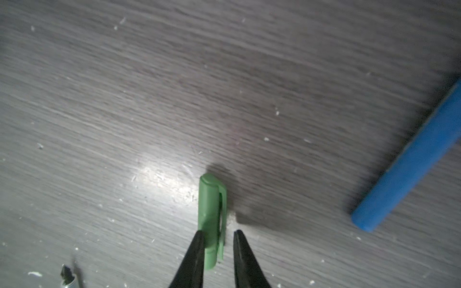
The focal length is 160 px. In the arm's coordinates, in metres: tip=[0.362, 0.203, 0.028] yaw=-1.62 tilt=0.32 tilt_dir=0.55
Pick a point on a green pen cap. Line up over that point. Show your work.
Green pen cap: pixel (210, 207)
Spot straight below the gripper: (219, 234)
Error right in the image ≈ -0.005 m
Error up in the image ≈ 0.017 m
Image right, in the arm's axes = (cos(yaw), sin(yaw)) = (cos(-1.62), sin(-1.62)) = (-0.049, -0.999)
Image up, in the arm's axes = (-sin(yaw), cos(yaw)) = (0.999, -0.049)
Move = error right × image right + error up × image up = -0.005 × (-0.049, -0.999) + 0.017 × (0.999, -0.049) = (0.017, 0.004) m
Goal = tip + move = (0.362, 0.203) + (0.017, 0.004) = (0.379, 0.207) m
Distance to move = √(0.017² + 0.004²) = 0.017 m
Already lined up (within 0.02 m)? 0.017 < 0.02, so yes
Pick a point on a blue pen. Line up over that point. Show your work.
Blue pen: pixel (411, 159)
Spot straight below the gripper: (219, 234)
Error right in the image ≈ 0.091 m
Error up in the image ≈ 0.048 m
Image right, in the arm's axes = (cos(yaw), sin(yaw)) = (cos(-1.62), sin(-1.62)) = (-0.049, -0.999)
Image up, in the arm's axes = (-sin(yaw), cos(yaw)) = (0.999, -0.049)
Move = error right × image right + error up × image up = 0.091 × (-0.049, -0.999) + 0.048 × (0.999, -0.049) = (0.043, -0.093) m
Goal = tip + move = (0.362, 0.203) + (0.043, -0.093) = (0.405, 0.110) m
Distance to move = √(0.043² + (-0.093)²) = 0.102 m
Already lined up (within 0.02 m)? 0.102 ≥ 0.02, so no
